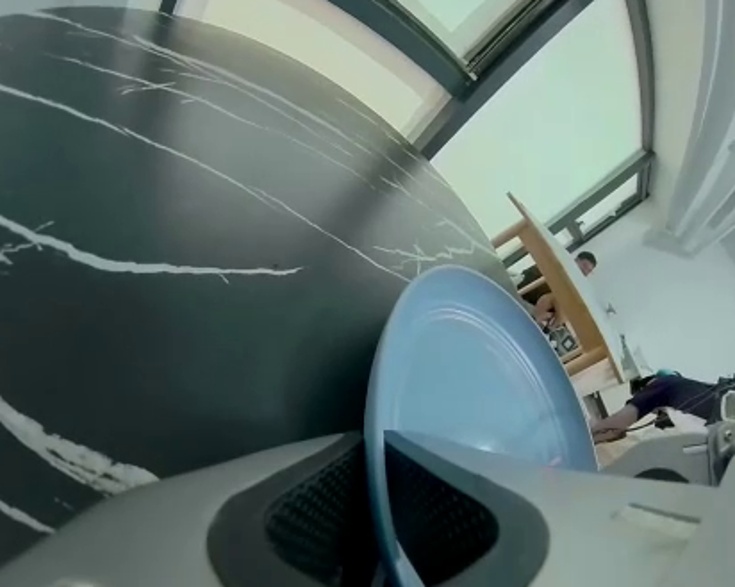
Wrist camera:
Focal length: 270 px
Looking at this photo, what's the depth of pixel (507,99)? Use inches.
35.9 inches
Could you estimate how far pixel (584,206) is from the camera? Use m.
1.853 metres
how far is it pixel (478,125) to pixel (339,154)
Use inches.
42.3 inches
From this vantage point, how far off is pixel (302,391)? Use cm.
10.8 centimetres
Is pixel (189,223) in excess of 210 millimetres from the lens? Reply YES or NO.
NO
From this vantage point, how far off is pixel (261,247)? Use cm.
13.5 centimetres
